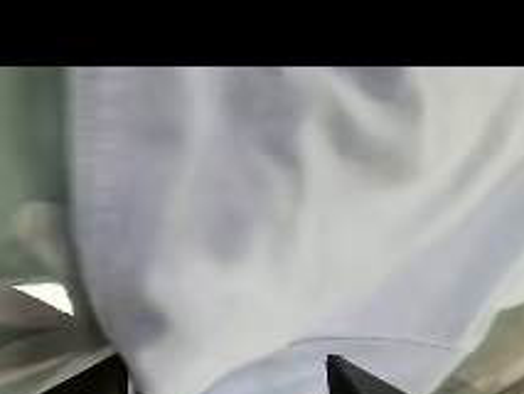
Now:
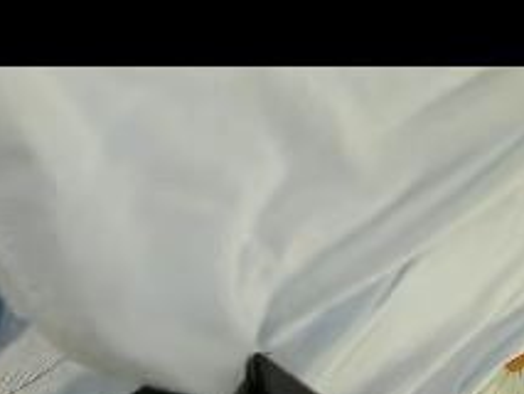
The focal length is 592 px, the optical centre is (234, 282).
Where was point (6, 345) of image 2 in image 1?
out of view
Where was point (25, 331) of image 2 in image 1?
out of view
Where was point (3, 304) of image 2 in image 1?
out of view
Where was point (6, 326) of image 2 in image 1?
out of view
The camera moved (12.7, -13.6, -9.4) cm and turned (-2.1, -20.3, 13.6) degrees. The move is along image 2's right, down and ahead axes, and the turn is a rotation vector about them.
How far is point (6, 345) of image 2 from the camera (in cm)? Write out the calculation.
Same point in image 1: out of view, so can't triangulate
Depth ≈ 21.8 cm
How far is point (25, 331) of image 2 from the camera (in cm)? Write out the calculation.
Same point in image 1: out of view, so can't triangulate
Depth ≈ 22.0 cm
